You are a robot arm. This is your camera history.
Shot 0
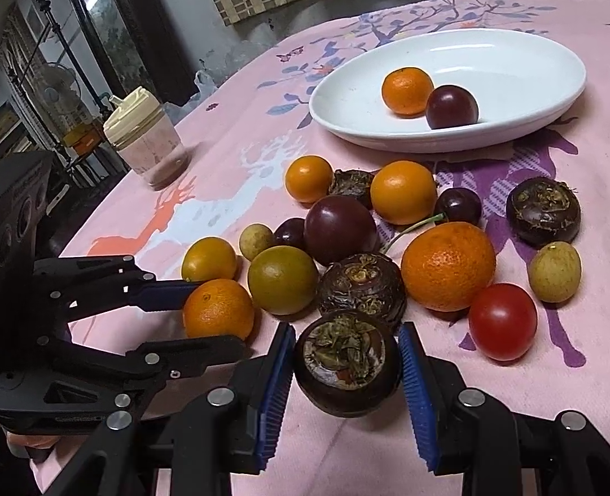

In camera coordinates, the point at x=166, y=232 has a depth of three hundred twenty-eight millimetres.
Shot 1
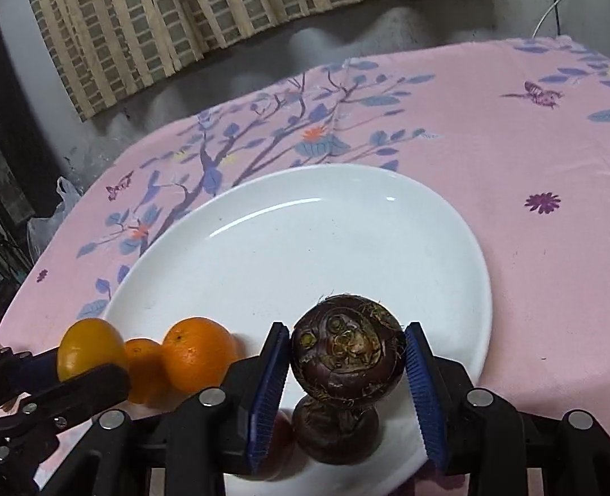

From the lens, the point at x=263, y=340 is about two hundred five millimetres away.
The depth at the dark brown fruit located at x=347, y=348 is one hundred ten millimetres.
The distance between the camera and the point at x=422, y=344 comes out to one hundred two millimetres.
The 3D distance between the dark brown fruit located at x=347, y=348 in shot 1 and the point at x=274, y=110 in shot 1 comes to four hundred thirty-four millimetres.
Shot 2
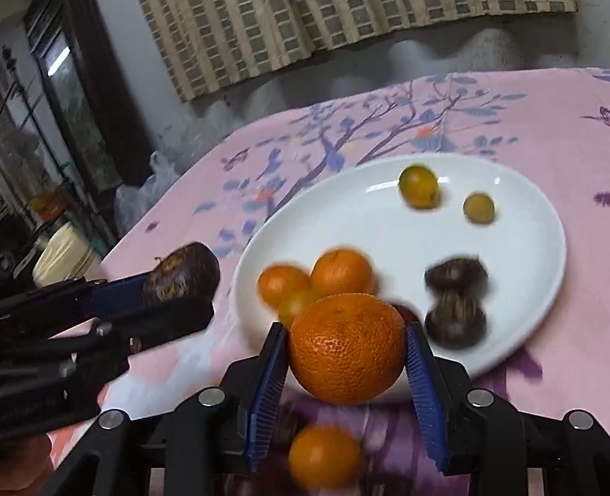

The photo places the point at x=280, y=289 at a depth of two hundred forty-six millimetres.
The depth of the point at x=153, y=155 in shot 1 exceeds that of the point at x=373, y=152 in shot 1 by two hundred thirty-four millimetres.
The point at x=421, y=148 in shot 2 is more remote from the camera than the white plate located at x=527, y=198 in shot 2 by one hundred sixty-six millimetres.
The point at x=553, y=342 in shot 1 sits one hundred thirty-four millimetres from the camera.
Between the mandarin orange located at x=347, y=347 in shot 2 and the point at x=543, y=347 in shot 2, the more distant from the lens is the point at x=543, y=347 in shot 2.
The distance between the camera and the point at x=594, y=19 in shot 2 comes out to five hundred sixty-five millimetres.
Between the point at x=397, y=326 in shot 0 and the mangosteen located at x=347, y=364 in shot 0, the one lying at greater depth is the point at x=397, y=326 in shot 0.
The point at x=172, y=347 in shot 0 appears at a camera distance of one hundred fifty-five millimetres.
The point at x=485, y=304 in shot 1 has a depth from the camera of one hundred thirty-six millimetres.
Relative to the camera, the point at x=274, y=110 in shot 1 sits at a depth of four hundred seventy-three millimetres.
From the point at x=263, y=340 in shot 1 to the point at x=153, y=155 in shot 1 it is four hundred sixty-eight millimetres.
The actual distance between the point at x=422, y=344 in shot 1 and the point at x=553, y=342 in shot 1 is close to ninety-one millimetres.
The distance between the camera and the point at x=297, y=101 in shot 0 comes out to four hundred twenty millimetres.
